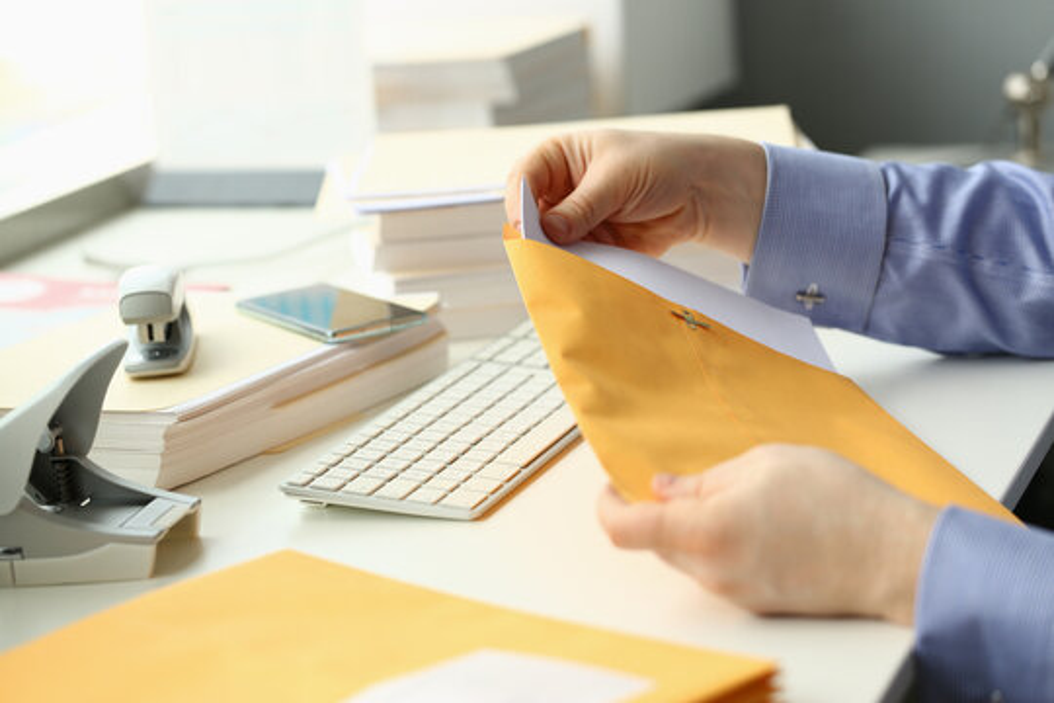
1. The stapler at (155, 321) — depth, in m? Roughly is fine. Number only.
1.2
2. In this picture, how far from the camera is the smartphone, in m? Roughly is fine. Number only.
1.3
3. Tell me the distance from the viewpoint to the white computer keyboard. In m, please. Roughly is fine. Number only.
1.1
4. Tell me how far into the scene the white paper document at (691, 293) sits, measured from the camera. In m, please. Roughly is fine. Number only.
1.2
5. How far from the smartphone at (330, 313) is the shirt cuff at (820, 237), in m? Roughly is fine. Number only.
0.3
